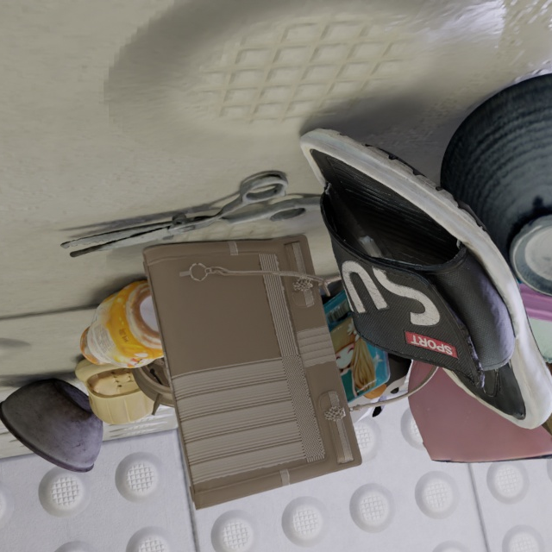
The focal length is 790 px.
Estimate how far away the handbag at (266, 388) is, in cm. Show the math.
Opposite edges: (220, 241), (277, 488)
Real size parallel to the image plane ≈ 17.7 cm
Size in pixels = √((277 - 220)² + (488 - 241)²) = 253 px
Distance = focal length × real size / size in pixels = 790 × 17.7 / 253 = 55.3 cm
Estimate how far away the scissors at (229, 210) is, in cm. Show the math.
Opposite edges: (61, 244), (318, 197)
Real size parallel to the image plane ≈ 15.9 cm
Size in pixels = √((318 - 61)² + (244 - 197)²) = 261 px
Distance = focal length × real size / size in pixels = 790 × 15.9 / 261 = 48.1 cm
